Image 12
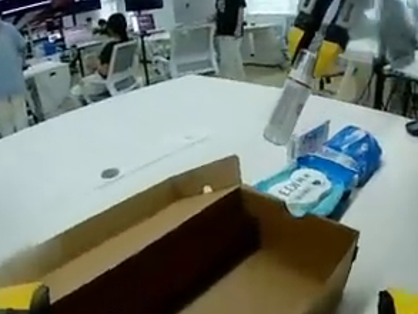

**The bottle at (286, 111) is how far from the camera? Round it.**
0.35 m

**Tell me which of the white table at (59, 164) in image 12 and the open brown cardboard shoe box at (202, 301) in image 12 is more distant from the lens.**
The white table

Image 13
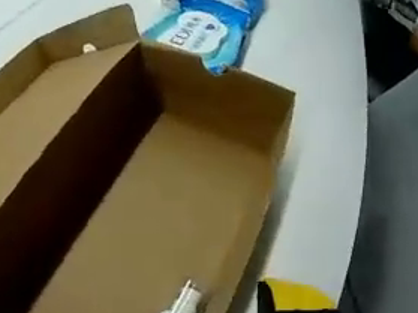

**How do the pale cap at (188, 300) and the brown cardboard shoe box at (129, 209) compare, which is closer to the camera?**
The pale cap

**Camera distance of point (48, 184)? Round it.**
0.21 m

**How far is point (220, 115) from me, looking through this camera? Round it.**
0.31 m

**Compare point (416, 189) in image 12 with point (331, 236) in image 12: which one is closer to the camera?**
Point (331, 236) in image 12

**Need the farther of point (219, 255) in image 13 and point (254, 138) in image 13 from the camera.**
Point (254, 138) in image 13

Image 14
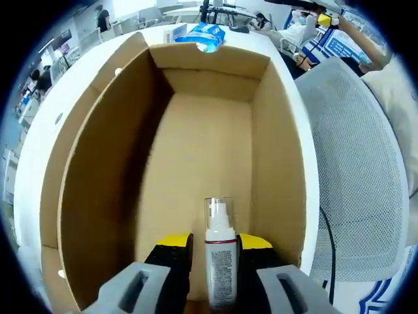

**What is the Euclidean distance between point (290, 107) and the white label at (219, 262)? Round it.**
0.13 m

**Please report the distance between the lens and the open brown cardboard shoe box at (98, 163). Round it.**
0.09 m

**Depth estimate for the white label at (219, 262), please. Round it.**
0.09 m

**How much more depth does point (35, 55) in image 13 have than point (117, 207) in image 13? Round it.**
0.05 m

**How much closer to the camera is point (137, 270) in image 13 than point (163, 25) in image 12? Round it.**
5.66 m

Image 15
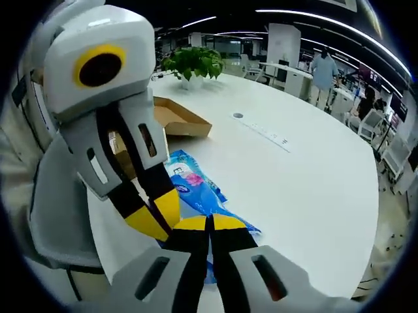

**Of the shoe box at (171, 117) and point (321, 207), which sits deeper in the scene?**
The shoe box at (171, 117)

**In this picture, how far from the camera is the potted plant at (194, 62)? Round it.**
0.63 m

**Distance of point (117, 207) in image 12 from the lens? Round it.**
0.42 m

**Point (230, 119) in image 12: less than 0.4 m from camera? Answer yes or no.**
No

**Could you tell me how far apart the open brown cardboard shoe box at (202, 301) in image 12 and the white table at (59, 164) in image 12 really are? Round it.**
0.51 m

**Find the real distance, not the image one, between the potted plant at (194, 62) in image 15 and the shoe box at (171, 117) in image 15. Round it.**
0.42 m

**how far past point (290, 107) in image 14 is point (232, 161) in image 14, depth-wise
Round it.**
0.08 m

